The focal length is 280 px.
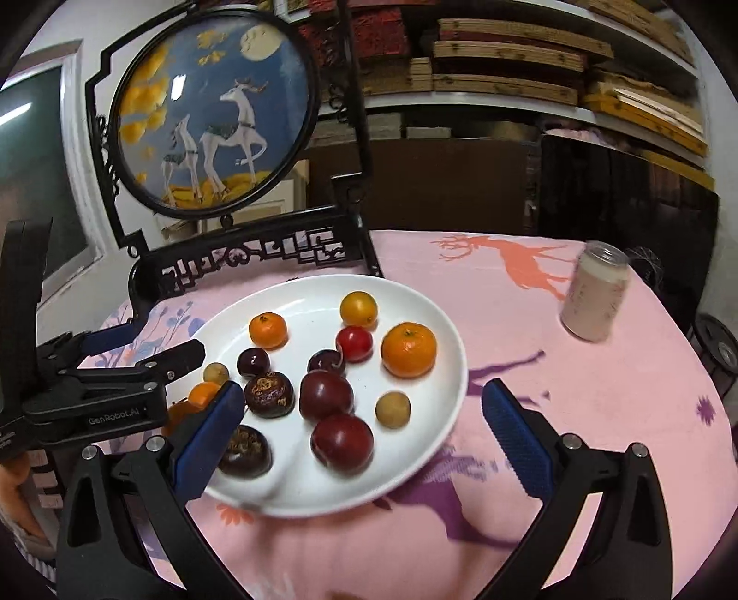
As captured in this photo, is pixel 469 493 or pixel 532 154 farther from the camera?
pixel 532 154

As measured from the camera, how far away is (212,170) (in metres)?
0.30

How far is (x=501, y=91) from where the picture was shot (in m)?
0.68

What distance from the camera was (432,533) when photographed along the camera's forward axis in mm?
124

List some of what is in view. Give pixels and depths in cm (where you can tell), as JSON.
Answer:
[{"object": "plate", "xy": [429, 429], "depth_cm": 16.5}, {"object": "can", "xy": [595, 296], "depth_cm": 20.4}, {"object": "table", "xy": [599, 416]}, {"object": "screen", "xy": [217, 116], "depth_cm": 26.4}]

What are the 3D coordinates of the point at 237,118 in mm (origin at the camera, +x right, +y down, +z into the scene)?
(-159, -228, 274)

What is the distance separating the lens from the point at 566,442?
6.2 centimetres

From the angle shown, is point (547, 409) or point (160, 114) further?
point (160, 114)

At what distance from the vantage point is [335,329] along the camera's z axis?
0.929ft

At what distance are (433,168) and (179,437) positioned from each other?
1.02 meters

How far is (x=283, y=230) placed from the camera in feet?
1.19

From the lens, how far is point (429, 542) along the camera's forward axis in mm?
119

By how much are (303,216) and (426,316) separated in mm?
213

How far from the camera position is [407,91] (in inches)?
30.81

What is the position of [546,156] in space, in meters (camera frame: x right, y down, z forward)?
(0.573, -0.458, 0.678)

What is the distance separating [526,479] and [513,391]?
0.15 metres

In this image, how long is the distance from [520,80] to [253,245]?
3.243 ft

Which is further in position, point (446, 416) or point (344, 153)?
point (344, 153)
